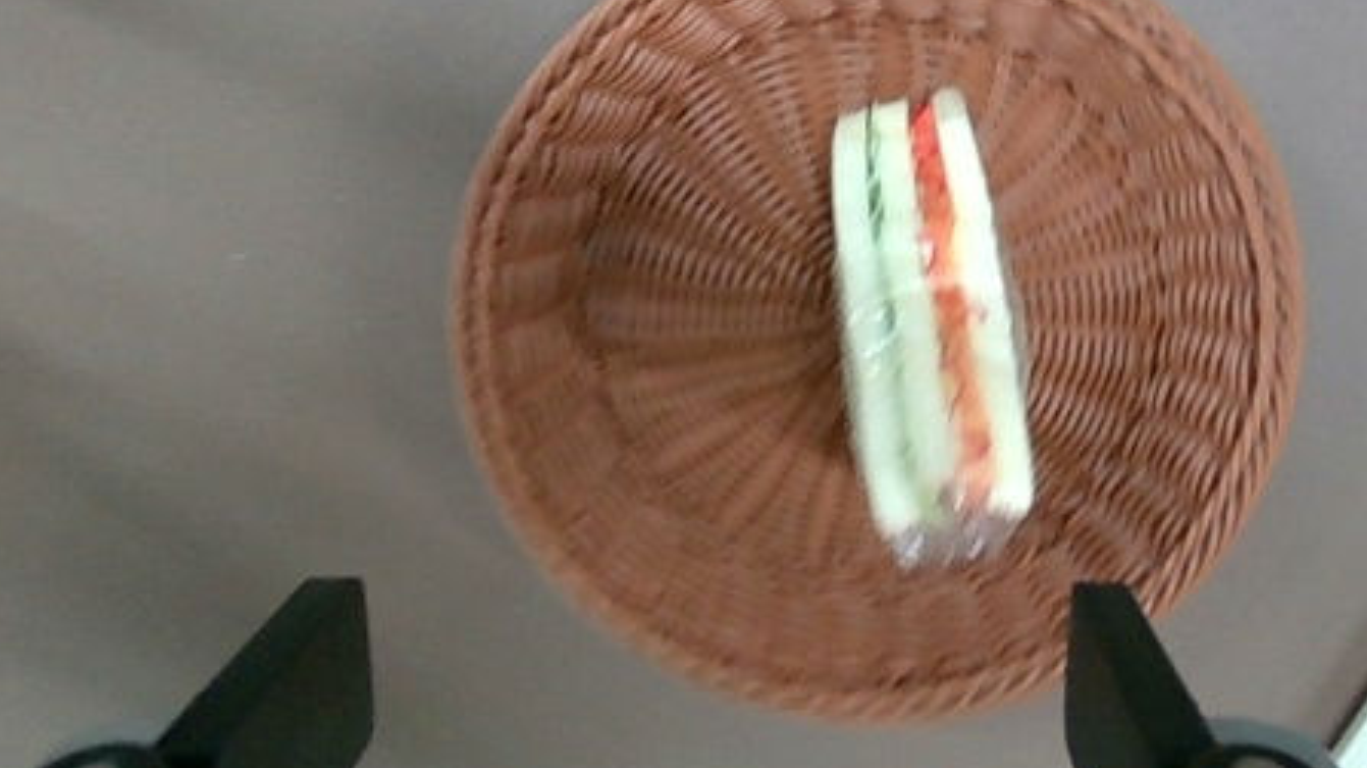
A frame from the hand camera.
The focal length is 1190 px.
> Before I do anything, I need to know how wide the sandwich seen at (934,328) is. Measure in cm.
5.4 cm
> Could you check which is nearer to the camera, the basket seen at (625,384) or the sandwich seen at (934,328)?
the sandwich
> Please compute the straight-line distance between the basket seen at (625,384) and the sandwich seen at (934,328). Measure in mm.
147 mm
